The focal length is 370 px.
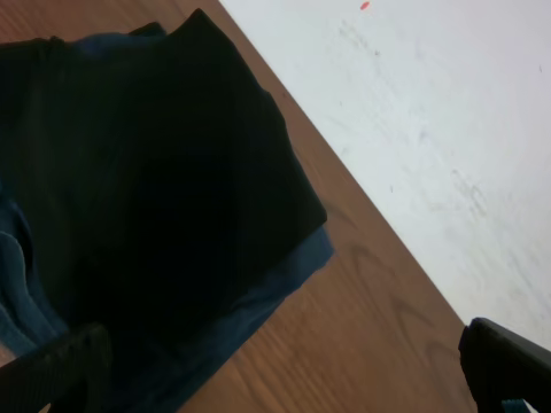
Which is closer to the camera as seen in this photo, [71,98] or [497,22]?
[71,98]

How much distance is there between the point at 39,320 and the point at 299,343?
0.921 feet

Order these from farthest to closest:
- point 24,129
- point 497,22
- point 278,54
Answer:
point 278,54 > point 497,22 > point 24,129

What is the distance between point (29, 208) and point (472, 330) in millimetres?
248

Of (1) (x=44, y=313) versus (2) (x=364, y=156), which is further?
(2) (x=364, y=156)

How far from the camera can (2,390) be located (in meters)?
0.06

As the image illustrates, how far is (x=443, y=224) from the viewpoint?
562 mm

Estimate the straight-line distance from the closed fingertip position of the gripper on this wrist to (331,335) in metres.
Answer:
0.41

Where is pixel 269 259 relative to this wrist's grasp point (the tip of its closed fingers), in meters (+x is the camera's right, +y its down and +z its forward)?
(-0.007, 0.007, 0.191)

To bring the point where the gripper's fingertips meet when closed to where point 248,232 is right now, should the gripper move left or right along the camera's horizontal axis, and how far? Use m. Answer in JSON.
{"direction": "left", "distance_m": 0.022}

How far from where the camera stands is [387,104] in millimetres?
504

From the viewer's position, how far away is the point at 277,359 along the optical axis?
1.368ft

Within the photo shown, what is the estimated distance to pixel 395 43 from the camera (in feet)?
1.49

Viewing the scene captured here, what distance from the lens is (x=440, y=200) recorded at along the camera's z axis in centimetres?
54.3

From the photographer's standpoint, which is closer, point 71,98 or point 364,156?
point 71,98

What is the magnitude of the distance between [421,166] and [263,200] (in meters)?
0.33

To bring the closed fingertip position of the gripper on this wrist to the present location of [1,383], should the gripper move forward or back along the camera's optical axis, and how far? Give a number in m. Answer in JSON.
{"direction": "back", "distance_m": 0.033}

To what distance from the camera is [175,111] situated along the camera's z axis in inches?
10.23

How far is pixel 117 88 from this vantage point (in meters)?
0.25

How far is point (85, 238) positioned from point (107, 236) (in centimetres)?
1.3

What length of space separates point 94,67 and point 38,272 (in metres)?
0.14

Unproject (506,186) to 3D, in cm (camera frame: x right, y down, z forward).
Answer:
(30.6, -2.7, 48.1)

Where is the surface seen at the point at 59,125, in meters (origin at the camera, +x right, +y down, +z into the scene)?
(-0.134, -0.050, 0.234)

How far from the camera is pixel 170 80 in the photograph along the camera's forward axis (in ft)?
0.86

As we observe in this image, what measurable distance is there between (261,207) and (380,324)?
342 mm

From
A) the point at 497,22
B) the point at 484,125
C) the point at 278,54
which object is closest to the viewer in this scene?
the point at 497,22

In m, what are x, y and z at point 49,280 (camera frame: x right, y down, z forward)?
(-0.144, 0.047, 0.241)
